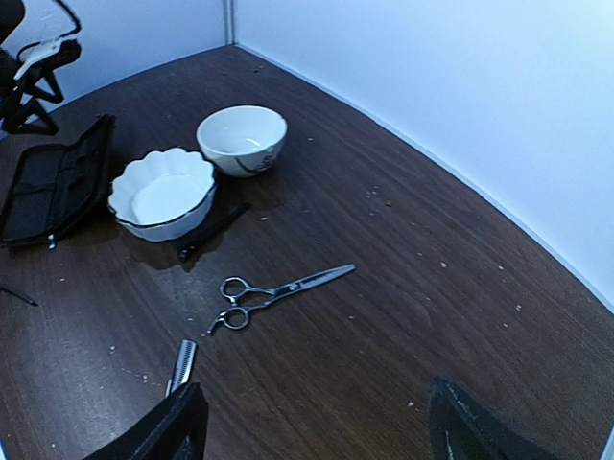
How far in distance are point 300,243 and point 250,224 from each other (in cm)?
6.6

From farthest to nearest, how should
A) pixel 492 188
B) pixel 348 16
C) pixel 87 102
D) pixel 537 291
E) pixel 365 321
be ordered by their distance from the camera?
pixel 87 102 → pixel 348 16 → pixel 492 188 → pixel 537 291 → pixel 365 321

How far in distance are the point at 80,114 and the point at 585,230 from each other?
93.8 cm

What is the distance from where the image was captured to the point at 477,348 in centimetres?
30.3

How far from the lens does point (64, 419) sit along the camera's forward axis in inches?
8.46

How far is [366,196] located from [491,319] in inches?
8.90

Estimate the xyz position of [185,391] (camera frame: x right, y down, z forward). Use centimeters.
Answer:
(-3.7, 4.8, 8.3)

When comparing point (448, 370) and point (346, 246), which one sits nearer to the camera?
point (448, 370)

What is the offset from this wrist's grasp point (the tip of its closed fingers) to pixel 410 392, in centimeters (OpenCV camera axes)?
(9.2, 10.2, 18.1)

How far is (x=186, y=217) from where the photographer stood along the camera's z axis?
0.34 m

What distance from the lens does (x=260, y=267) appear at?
35.0cm

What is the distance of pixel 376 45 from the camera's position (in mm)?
495

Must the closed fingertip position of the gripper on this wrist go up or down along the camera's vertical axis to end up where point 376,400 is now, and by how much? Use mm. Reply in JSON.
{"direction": "down", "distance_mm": 104}

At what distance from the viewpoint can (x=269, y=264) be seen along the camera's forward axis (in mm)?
354

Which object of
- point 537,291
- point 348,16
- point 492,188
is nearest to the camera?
point 537,291

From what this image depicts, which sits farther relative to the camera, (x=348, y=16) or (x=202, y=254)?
(x=348, y=16)

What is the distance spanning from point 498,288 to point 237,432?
13.06 inches

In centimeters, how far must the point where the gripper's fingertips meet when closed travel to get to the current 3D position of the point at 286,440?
19.7

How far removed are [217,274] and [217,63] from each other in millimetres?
581

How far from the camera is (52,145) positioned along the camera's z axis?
434 millimetres

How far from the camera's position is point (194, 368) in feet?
0.89

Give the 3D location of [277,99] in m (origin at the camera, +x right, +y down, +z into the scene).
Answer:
(-0.065, -0.246, 0.587)

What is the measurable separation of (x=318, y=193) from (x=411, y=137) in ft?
0.75

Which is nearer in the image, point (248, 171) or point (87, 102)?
point (248, 171)

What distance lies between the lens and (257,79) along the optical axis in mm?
642

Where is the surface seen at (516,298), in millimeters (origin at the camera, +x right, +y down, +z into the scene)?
(256, 88, 345)

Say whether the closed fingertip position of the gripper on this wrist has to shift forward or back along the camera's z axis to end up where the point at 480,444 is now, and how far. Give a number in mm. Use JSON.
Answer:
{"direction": "back", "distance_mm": 37}
